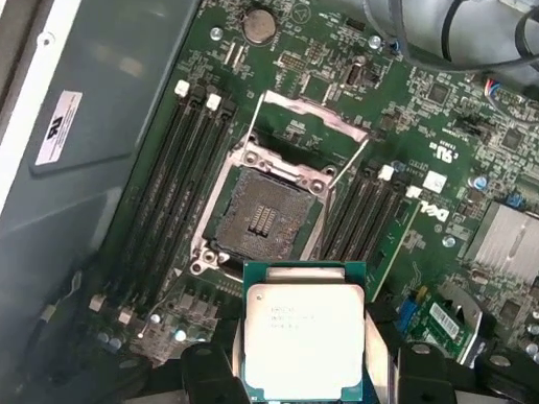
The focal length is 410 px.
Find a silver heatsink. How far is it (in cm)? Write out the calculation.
Location: (513, 243)
Endpoints: (498, 273), (526, 214)
Apparent size = √((526 − 498)² + (273 − 214)²) = 65 px
True size ≈ 4.4 cm
Distance from the camera = focal length × true size ÷ apparent size = 410 × 4.4 ÷ 65 = 27.8 cm
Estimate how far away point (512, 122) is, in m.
0.274
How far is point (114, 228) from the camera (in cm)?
27.8
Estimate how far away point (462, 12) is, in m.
0.278
